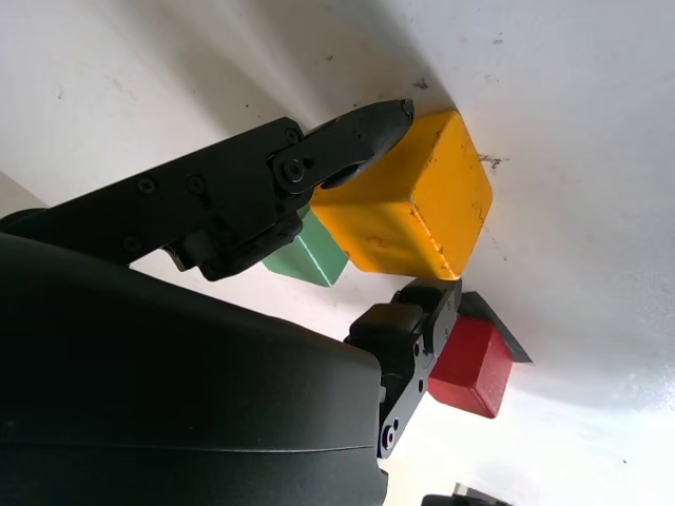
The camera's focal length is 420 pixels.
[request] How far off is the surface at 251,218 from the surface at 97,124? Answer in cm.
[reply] 28.4 centimeters
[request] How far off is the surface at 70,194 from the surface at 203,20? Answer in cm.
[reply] 40.3 centimeters
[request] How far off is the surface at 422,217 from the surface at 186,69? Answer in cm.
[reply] 15.1 centimeters
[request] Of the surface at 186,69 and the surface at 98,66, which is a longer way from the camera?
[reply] the surface at 98,66
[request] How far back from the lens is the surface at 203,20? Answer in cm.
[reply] 17.9 centimeters
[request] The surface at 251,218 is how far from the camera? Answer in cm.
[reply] 9.1 centimeters
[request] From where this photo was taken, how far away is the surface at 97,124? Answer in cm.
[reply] 30.5 centimeters
